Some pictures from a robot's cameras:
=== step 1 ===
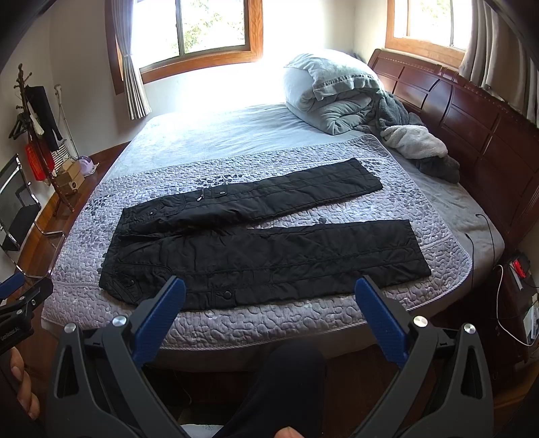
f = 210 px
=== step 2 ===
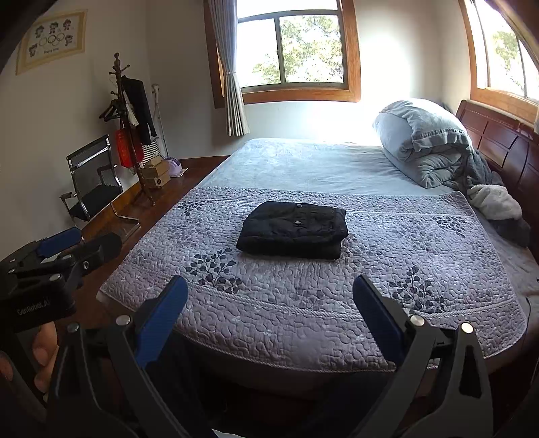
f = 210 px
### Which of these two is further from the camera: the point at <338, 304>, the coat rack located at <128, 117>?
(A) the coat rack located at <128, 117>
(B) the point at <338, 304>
A

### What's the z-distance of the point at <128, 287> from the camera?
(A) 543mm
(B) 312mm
A

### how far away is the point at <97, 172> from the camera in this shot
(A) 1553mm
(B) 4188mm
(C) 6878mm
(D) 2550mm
A

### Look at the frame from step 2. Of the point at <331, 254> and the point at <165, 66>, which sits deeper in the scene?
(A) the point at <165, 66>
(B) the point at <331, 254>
A

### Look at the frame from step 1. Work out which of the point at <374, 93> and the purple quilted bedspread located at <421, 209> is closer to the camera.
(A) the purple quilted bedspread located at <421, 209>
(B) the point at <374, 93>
A

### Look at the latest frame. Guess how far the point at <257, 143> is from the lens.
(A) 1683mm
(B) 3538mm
A

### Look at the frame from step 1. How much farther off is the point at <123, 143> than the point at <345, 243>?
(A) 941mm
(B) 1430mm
B

